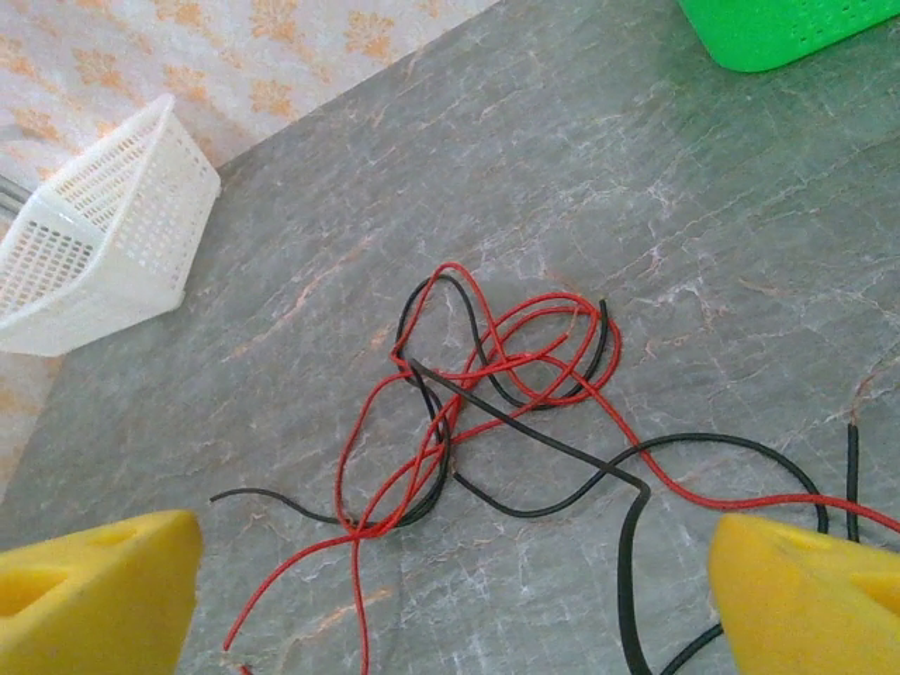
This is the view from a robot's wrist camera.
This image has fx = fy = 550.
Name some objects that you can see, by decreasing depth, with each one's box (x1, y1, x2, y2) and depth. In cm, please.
- white plastic basket: [0, 94, 221, 356]; 49.4 cm
- black wire: [210, 373, 453, 527]; 30.8 cm
- red wire: [222, 263, 900, 675]; 29.6 cm
- black wire: [453, 432, 828, 533]; 23.0 cm
- black wire: [661, 623, 724, 675]; 21.2 cm
- black wire: [847, 422, 859, 543]; 20.9 cm

